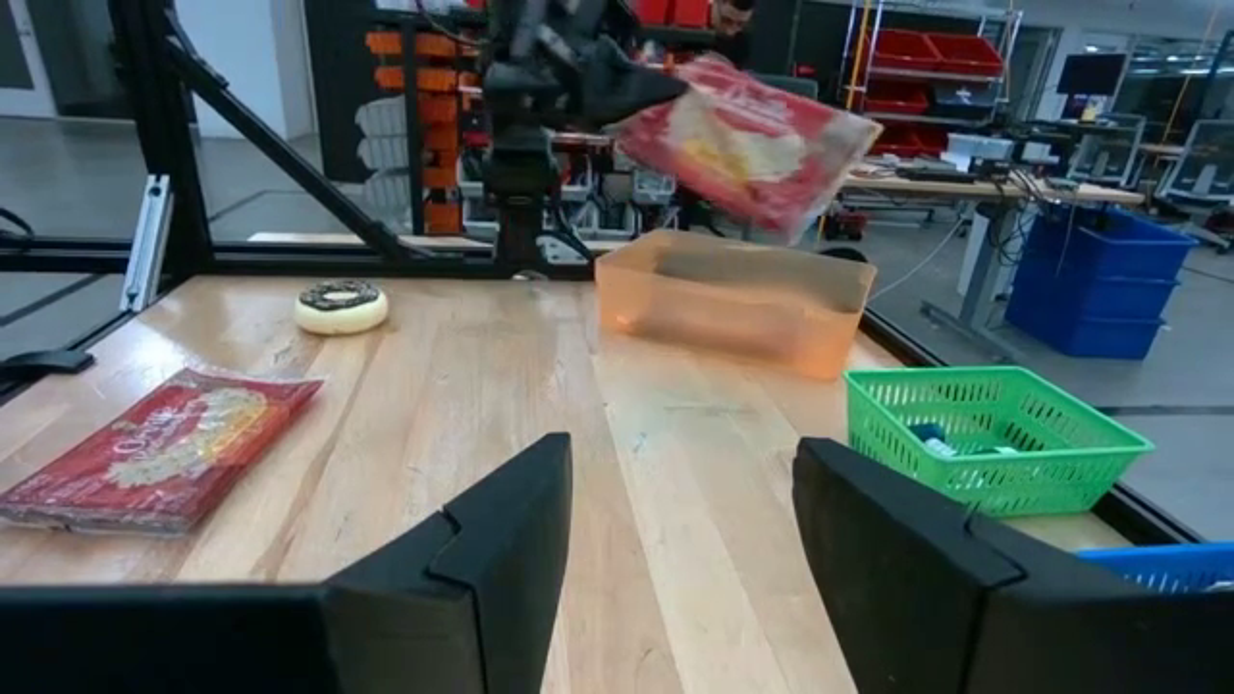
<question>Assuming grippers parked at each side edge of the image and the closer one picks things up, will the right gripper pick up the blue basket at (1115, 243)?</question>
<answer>yes</answer>
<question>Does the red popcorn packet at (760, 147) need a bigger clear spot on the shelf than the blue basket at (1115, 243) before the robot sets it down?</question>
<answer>no</answer>
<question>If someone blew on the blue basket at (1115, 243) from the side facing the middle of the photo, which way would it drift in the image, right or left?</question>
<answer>right</answer>
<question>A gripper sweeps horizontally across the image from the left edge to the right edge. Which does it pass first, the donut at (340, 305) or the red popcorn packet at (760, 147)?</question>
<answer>the donut</answer>
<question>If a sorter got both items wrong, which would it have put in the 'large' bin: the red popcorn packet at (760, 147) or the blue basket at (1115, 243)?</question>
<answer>the red popcorn packet</answer>
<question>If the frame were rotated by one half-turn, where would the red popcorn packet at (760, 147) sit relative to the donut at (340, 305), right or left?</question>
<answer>left</answer>
